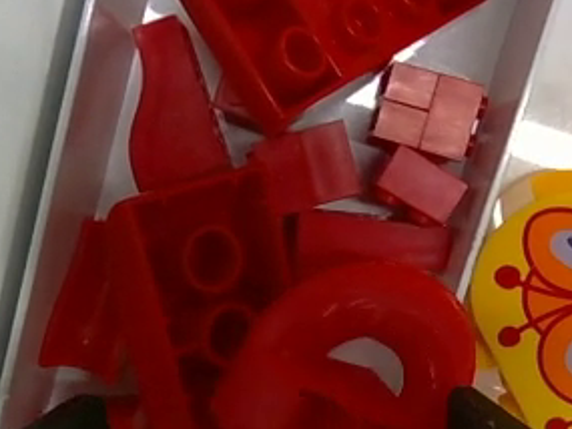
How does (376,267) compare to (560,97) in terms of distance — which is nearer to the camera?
(376,267)

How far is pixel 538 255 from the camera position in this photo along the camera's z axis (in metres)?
0.147

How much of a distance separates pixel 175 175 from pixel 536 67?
7.1 centimetres

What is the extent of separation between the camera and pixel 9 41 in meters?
0.188

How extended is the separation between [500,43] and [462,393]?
79mm

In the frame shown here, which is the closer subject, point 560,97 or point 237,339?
point 237,339

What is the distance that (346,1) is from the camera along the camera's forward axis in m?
0.144

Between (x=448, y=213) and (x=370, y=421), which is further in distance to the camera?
(x=448, y=213)

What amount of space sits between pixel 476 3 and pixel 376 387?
81 mm

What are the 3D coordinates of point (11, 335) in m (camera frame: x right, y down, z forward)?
(-0.053, 0.024, 0.152)

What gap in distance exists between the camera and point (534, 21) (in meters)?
0.155

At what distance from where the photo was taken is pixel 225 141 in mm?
167

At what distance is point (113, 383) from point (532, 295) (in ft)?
0.299

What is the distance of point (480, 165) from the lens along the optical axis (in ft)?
0.520

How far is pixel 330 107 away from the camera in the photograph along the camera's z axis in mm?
176

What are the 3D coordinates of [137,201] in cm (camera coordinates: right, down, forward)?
(-2.8, -0.2, 15.0)

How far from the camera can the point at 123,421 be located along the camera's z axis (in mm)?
165

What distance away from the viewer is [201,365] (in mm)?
150

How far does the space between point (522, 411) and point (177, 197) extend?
0.256 feet

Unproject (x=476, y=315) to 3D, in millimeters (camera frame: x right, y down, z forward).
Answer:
(37, 20, 151)

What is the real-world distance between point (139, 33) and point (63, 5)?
3.3cm
